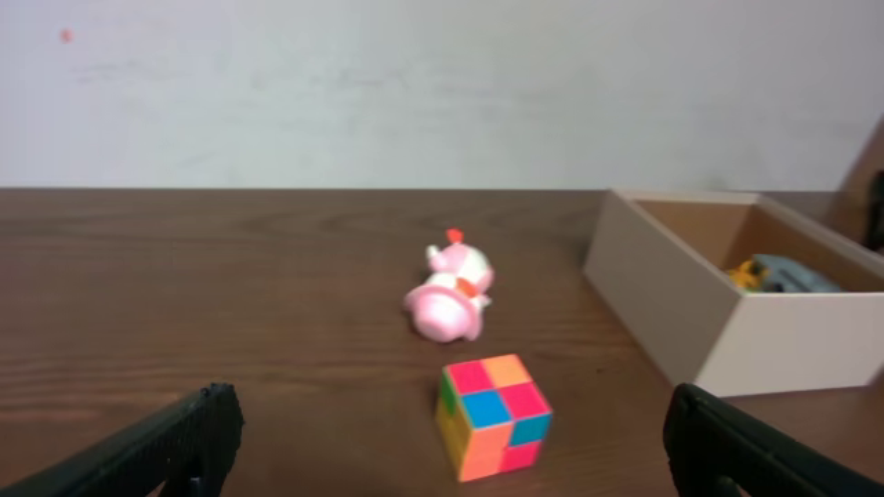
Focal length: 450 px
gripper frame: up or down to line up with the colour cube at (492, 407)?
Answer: down
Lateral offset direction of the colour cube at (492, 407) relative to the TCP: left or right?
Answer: right
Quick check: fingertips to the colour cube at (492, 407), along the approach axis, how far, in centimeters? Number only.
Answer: 12.0
